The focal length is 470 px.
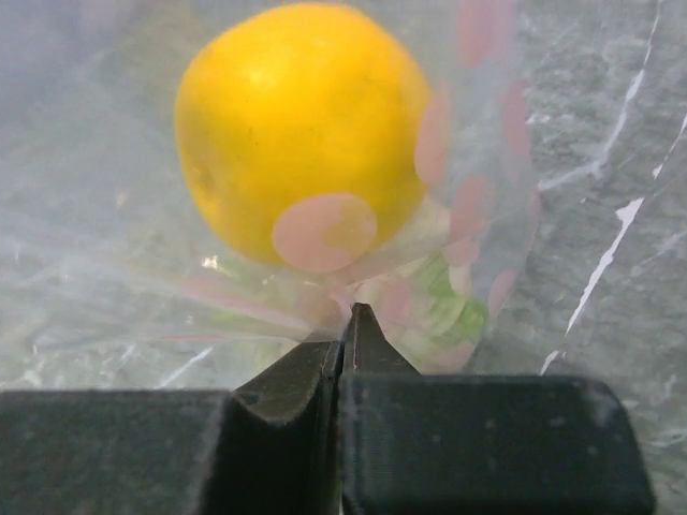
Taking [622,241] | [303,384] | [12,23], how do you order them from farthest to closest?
[12,23]
[622,241]
[303,384]

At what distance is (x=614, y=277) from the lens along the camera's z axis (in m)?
0.253

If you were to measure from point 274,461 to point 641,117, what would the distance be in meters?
0.345

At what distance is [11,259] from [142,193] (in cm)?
10.9

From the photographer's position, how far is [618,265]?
0.837 ft

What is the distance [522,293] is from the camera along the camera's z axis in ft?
0.856

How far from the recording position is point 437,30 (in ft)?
1.271

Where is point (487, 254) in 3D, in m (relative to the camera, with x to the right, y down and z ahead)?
(0.088, -0.002, 0.277)

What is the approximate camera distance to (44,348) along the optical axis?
1.040ft

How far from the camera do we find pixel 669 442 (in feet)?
0.689

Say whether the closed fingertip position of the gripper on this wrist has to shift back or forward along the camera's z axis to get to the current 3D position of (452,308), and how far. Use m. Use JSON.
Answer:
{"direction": "forward", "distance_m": 0.117}

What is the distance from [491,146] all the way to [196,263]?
21.7cm

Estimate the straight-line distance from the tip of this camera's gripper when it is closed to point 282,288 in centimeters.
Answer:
15.5

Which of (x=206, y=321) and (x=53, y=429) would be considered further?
(x=206, y=321)

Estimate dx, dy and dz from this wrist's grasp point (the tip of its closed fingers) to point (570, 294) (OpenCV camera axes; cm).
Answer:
(12.5, 0.3, 10.5)

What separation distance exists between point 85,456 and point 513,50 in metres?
0.397

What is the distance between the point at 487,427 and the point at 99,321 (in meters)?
0.336

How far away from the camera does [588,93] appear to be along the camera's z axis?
1.044 feet

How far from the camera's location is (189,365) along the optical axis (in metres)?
0.287

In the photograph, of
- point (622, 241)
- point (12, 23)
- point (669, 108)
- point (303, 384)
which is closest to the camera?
point (303, 384)

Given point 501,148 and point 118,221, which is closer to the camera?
point 501,148

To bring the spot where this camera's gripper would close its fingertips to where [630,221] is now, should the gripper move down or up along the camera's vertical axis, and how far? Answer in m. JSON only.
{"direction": "up", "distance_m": 0.039}

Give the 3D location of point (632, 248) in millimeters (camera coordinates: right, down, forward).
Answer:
(167, -5, 258)

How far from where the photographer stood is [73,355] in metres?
0.310

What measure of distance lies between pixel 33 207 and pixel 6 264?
52mm

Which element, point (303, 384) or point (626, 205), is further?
point (626, 205)

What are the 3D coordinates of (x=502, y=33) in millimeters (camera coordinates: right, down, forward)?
(129, -181, 366)
